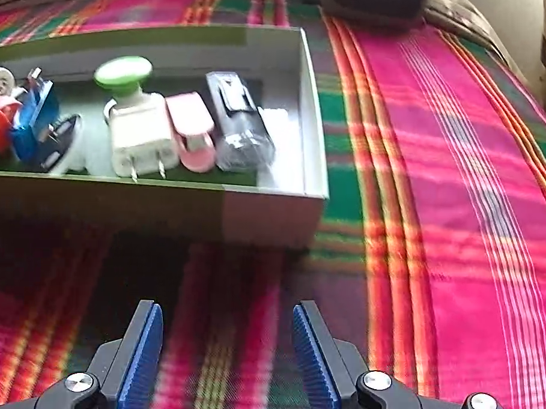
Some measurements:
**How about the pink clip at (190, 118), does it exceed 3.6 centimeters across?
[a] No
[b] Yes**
a

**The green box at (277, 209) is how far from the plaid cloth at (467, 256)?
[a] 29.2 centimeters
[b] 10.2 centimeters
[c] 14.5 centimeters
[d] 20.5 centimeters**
b

